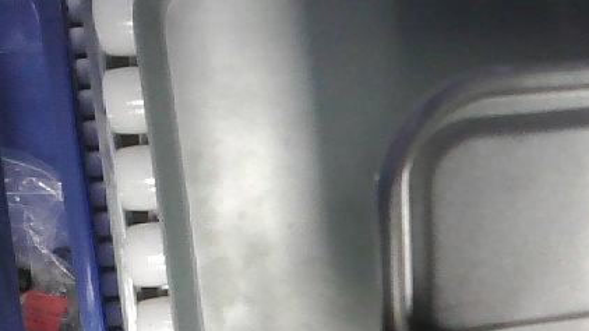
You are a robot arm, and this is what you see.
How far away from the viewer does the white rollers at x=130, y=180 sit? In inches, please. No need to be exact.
12
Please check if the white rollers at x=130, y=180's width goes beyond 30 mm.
Nope
